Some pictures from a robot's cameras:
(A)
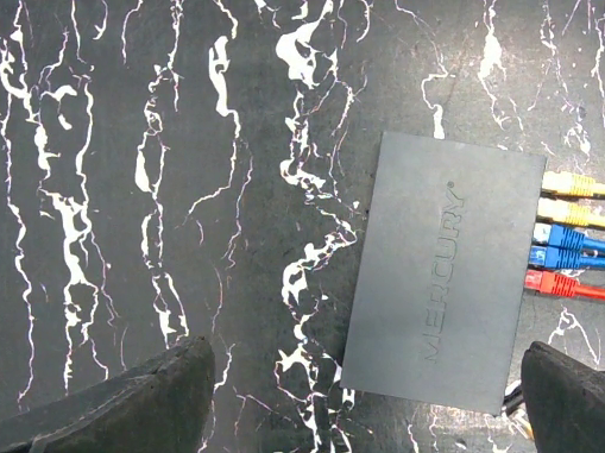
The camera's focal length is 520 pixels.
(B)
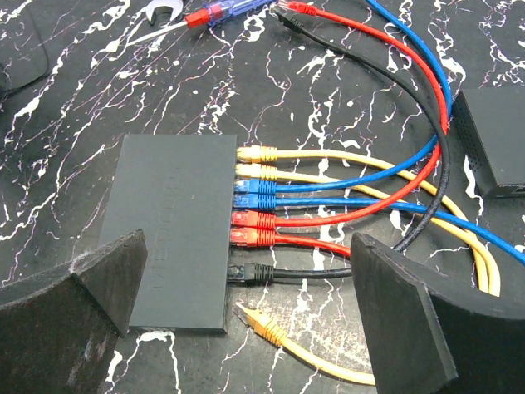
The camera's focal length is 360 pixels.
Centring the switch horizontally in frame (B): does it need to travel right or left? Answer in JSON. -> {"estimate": "right"}
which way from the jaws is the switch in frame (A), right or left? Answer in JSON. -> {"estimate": "right"}
